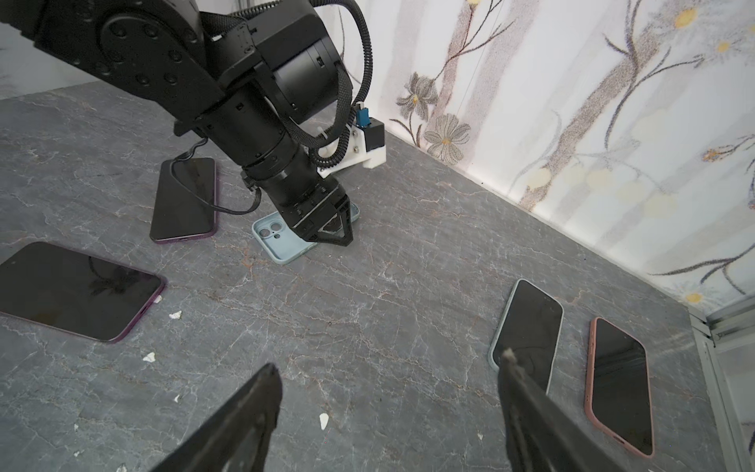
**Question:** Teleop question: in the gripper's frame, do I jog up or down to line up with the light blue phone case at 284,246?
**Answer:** Down

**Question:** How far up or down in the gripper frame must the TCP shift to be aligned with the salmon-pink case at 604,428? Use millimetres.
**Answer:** Down: 247 millimetres

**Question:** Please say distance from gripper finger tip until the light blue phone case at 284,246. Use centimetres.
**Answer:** 30.8 centimetres

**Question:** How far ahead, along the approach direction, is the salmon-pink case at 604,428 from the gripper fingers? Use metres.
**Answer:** 0.112 metres

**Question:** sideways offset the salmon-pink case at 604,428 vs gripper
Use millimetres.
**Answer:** Right: 252 millimetres

